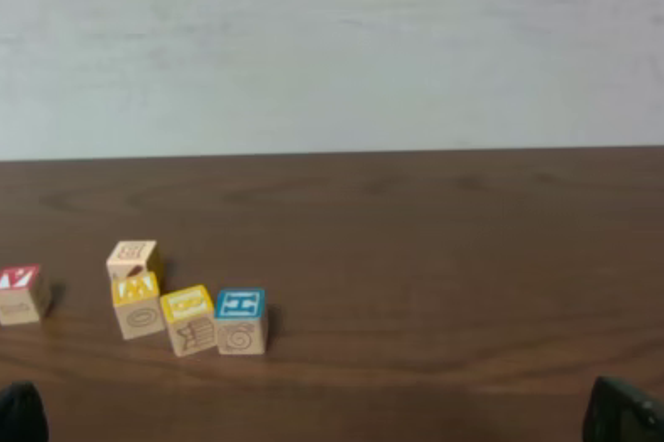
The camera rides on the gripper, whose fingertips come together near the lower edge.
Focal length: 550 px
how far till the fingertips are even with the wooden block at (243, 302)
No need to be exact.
22 cm

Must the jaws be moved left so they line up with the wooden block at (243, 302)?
yes

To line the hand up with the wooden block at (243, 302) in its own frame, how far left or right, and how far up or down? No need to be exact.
left by 4 cm; down by 11 cm

